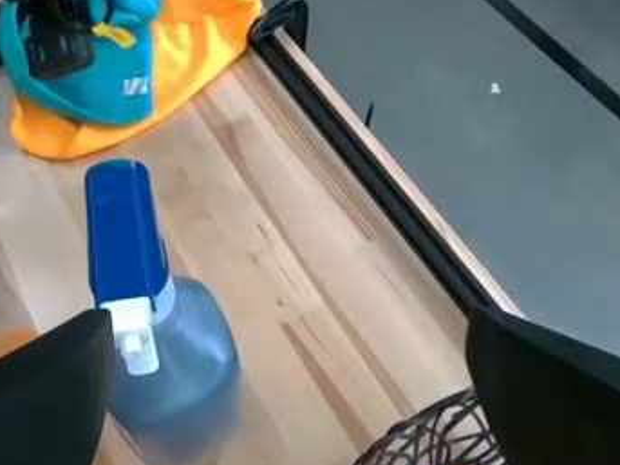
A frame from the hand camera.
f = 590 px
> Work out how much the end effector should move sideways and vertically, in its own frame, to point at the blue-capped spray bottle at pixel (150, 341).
The gripper should go 0.043 meters left and 0.052 meters down.
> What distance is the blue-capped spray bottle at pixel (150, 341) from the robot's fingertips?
Estimated at 0.108 meters.
